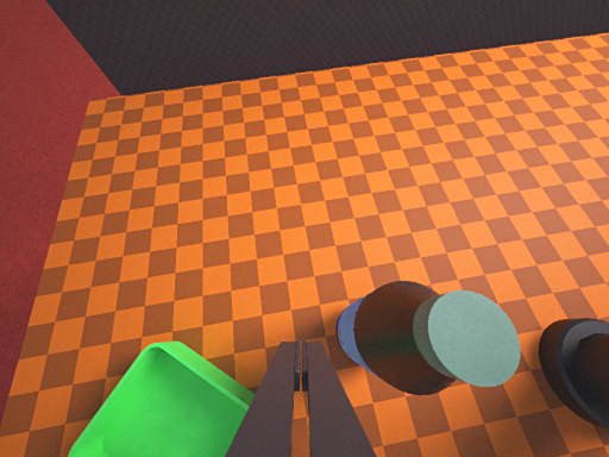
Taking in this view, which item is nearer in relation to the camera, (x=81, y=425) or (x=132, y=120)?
(x=81, y=425)

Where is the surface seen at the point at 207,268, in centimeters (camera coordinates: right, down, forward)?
(-11.0, 4.5, 26.7)

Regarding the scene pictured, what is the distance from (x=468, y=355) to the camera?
0.255 ft

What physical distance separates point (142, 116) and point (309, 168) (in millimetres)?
278

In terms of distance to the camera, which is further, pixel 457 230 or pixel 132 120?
pixel 132 120

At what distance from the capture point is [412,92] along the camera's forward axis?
1.228ft

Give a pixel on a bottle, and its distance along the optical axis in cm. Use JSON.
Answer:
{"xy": [441, 336], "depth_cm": 8.0}

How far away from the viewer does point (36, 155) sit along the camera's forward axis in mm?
1357

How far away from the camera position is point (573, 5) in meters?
0.473

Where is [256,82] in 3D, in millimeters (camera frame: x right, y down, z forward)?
(-80, -241, 389)

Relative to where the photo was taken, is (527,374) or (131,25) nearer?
(527,374)

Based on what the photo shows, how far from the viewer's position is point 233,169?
1.051ft

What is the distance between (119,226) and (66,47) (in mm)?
2546

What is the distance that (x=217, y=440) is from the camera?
0.203 meters

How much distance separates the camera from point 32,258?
110.9 cm

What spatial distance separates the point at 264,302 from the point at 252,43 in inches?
18.34

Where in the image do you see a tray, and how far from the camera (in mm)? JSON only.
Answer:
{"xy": [167, 408], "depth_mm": 213}

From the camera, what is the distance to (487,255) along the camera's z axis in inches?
10.52

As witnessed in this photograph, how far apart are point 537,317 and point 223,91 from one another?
19.94 inches
